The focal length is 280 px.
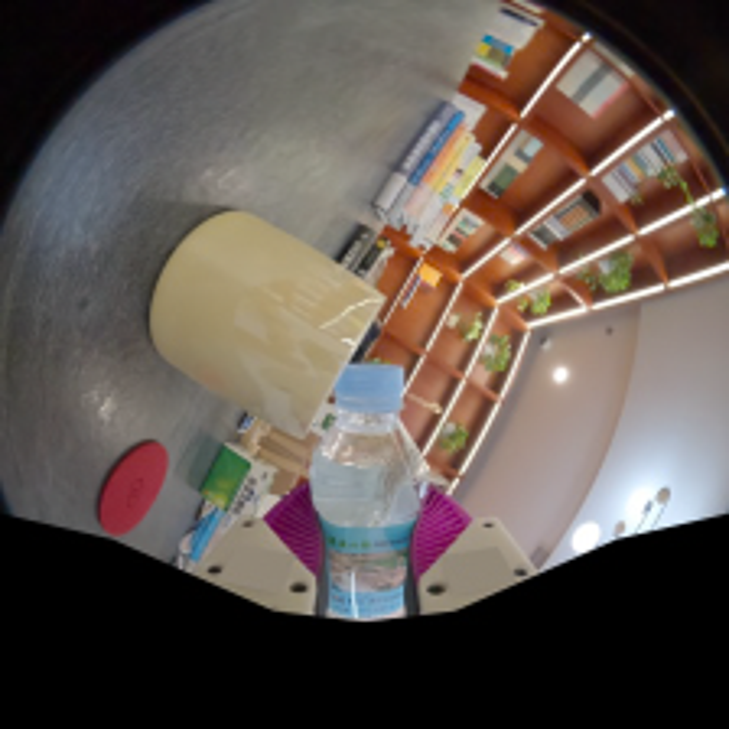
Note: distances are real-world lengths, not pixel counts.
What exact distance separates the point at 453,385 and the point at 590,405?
1297 mm

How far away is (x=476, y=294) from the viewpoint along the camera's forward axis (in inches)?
99.55

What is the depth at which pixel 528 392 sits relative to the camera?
2313mm

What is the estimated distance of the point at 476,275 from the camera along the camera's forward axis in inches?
104.31

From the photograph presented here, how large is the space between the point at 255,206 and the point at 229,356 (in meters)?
0.09

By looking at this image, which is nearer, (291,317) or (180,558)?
(291,317)

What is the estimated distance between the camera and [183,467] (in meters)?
0.21

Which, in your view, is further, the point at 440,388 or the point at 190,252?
the point at 440,388

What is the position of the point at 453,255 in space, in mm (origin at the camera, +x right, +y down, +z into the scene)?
(871, -1069, 2597)

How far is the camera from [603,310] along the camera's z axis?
168.4 cm

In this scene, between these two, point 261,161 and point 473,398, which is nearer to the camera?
point 261,161

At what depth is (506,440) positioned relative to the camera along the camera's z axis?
2268 millimetres

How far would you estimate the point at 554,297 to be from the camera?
222.9 centimetres

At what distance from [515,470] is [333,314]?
93.35 inches

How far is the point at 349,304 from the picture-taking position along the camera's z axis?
4.11 inches

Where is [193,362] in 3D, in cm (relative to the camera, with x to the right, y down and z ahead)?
(-7.1, 0.0, 10.2)

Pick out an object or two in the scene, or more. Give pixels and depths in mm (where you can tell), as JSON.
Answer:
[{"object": "red disc", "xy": [135, 489]}, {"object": "water bottle", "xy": [369, 496]}, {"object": "cream cup", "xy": [261, 314], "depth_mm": 94}]

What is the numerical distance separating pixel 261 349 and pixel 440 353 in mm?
2593
